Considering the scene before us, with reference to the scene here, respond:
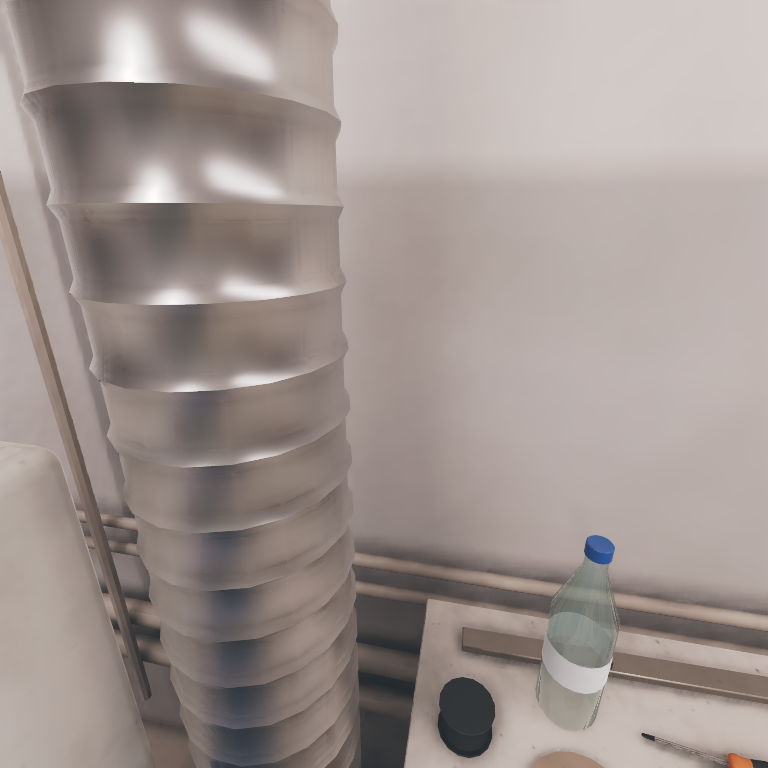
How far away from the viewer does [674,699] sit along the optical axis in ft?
2.206

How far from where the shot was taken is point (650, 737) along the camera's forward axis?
2.021ft

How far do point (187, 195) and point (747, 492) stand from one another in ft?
3.101

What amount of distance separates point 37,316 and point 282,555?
2.520 ft

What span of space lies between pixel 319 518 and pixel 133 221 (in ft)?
0.895

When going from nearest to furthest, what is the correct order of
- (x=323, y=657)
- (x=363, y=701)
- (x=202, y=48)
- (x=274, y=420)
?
(x=202, y=48)
(x=274, y=420)
(x=323, y=657)
(x=363, y=701)

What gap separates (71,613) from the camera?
462 millimetres

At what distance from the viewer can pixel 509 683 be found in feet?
2.282

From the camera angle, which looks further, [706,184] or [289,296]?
[706,184]

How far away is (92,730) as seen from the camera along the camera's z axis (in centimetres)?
50.1

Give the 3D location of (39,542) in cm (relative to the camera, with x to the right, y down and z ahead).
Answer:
(-33.6, 15.5, 42.0)

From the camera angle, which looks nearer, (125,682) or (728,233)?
(125,682)

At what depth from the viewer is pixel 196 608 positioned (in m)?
0.380

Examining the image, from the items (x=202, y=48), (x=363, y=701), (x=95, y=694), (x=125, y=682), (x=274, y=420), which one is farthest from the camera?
(x=363, y=701)

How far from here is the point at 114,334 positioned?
29.7 cm

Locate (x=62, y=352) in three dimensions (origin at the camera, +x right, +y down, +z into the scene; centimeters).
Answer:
(-70.9, -6.9, 95.0)

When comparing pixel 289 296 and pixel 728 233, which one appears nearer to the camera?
pixel 289 296

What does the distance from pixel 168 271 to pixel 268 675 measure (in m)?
0.375

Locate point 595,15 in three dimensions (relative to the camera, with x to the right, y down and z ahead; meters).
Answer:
(0.279, -0.485, 0.567)

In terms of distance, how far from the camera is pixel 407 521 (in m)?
0.920

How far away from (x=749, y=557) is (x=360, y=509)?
737 millimetres

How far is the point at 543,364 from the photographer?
0.743 m

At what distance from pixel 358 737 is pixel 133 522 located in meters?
0.737
